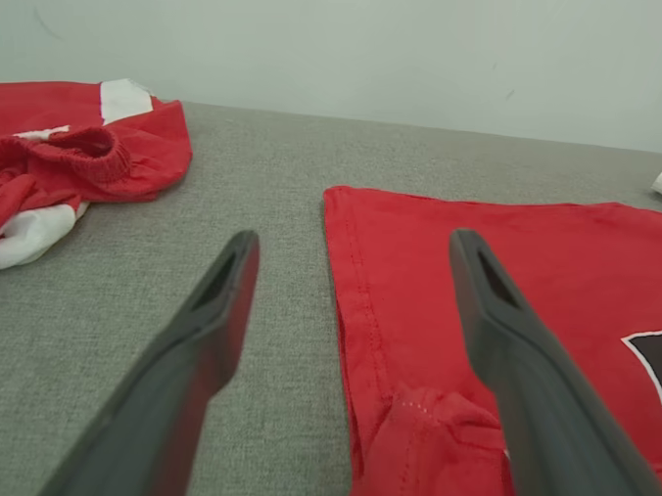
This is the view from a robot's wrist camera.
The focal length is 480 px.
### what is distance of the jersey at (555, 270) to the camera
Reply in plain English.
The depth is 10.3 inches.

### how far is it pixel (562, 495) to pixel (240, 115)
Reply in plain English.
15.1 inches

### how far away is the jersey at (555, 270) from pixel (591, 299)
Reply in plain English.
~0.9 inches

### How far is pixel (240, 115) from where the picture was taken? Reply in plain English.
15.7 inches.

